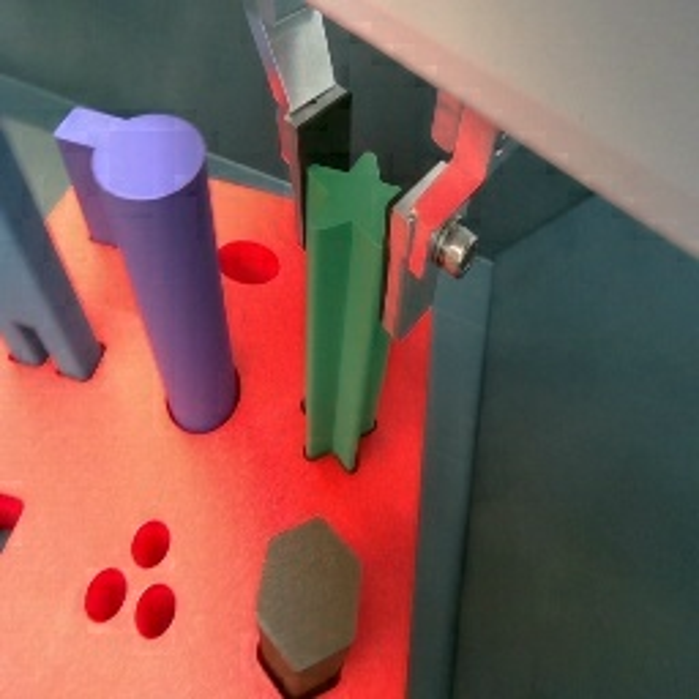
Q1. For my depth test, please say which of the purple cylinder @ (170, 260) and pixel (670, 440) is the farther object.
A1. Pixel (670, 440)

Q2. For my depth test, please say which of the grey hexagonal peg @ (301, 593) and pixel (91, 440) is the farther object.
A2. Pixel (91, 440)

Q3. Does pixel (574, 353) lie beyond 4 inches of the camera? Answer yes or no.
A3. Yes

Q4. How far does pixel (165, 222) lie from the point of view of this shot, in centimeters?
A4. 13.1 centimeters

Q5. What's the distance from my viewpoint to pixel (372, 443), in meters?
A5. 0.207 meters

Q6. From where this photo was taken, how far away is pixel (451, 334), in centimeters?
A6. 30.7 centimeters

